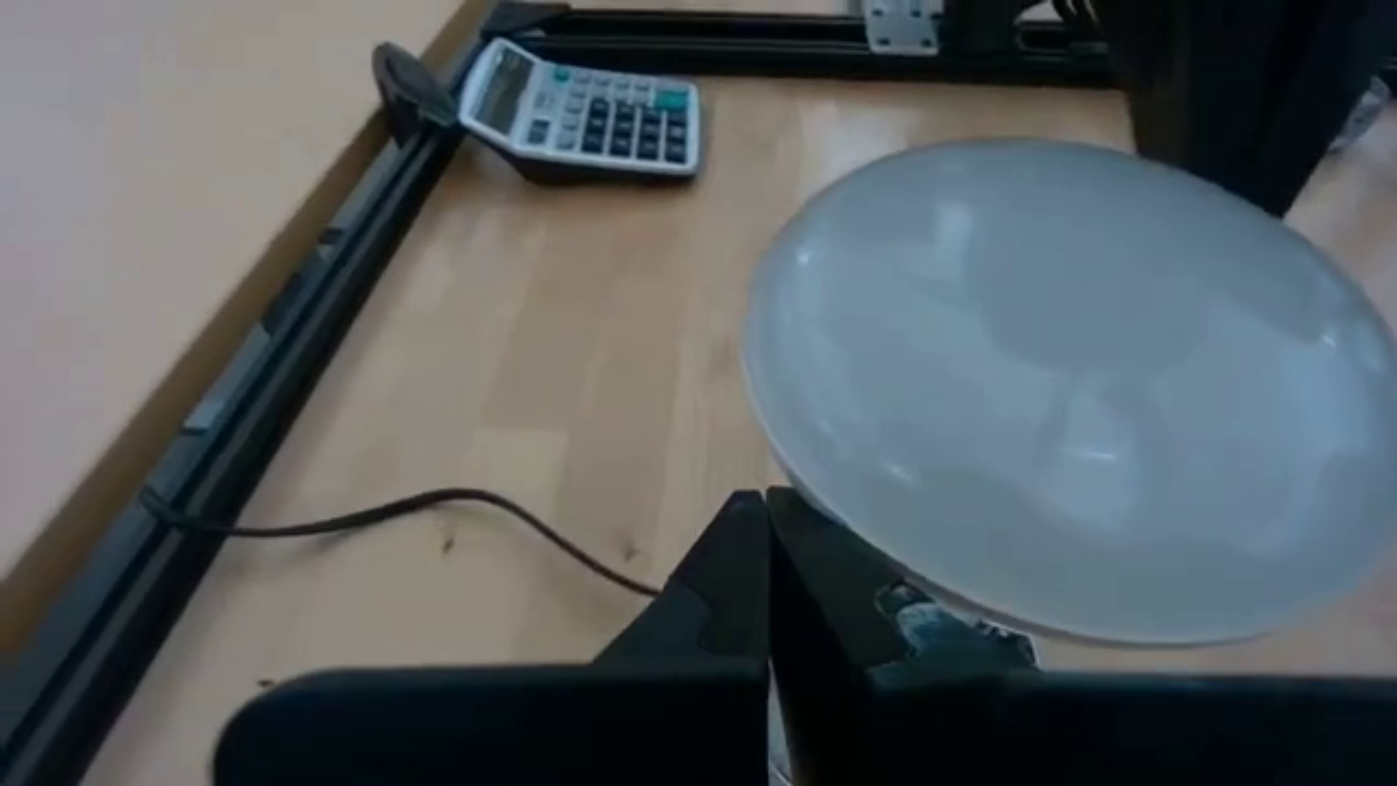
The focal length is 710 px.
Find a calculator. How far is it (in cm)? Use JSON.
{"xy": [583, 123], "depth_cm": 43.8}
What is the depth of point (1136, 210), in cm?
11.4
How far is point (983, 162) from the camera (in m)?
0.12
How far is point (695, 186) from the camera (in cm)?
43.4
